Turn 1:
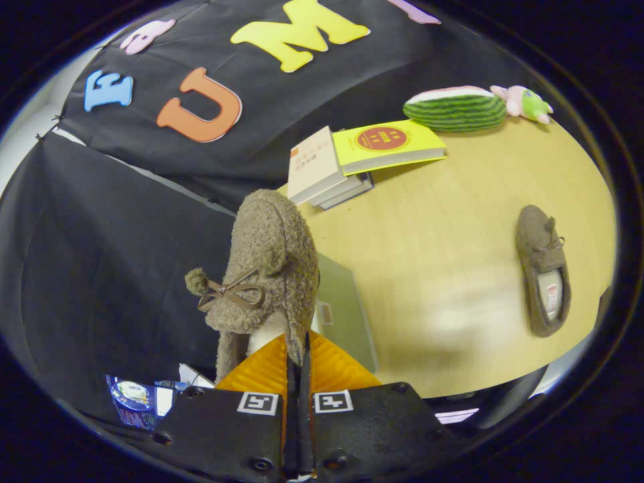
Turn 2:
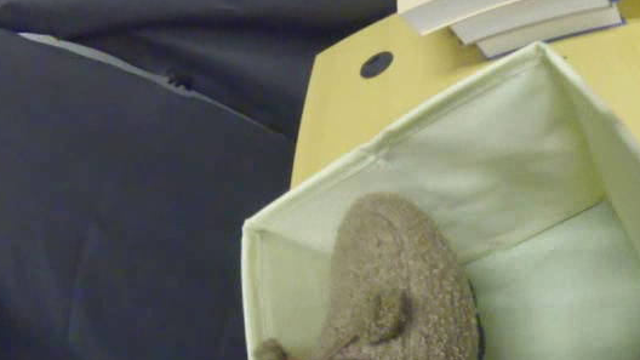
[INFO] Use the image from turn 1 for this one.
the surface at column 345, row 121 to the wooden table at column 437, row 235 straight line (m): 0.542
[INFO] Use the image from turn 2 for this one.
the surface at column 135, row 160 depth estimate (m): 0.713
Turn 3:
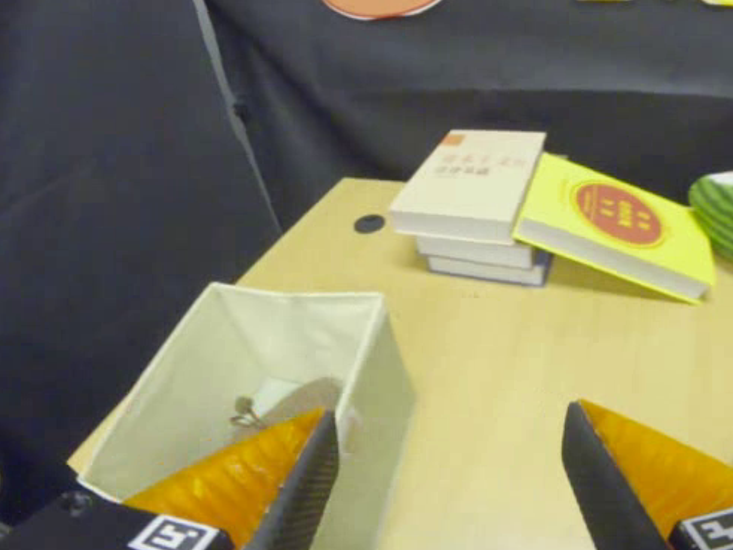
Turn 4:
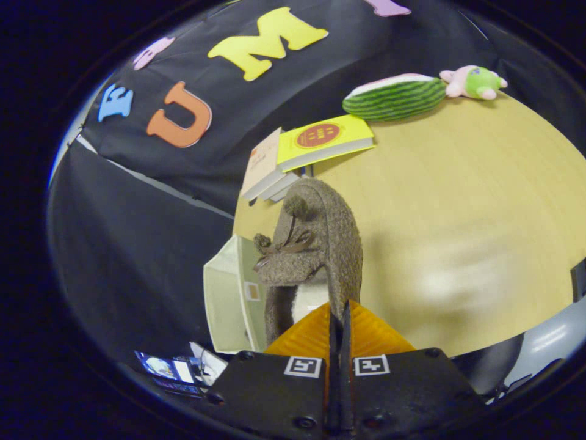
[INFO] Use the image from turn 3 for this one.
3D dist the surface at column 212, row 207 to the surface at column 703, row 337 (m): 0.985
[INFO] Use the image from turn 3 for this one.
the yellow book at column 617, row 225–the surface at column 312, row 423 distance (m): 0.517
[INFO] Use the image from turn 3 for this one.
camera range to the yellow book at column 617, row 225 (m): 0.530
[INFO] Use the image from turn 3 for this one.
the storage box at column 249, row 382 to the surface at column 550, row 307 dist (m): 0.384
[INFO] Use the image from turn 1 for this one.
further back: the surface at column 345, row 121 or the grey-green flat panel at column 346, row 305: surface at column 345, row 121
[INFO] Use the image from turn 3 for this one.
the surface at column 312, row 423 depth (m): 0.145
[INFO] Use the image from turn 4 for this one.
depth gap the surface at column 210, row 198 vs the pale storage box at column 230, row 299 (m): 0.582
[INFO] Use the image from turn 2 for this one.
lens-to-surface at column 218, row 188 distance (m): 0.826
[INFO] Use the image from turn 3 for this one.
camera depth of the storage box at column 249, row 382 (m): 0.523
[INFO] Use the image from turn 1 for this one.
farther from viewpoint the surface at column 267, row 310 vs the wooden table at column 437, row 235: wooden table at column 437, row 235
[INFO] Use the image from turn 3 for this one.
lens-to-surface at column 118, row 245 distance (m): 0.916
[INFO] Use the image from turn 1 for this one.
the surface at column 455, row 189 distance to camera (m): 0.403
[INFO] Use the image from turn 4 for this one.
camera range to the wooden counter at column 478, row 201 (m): 0.225
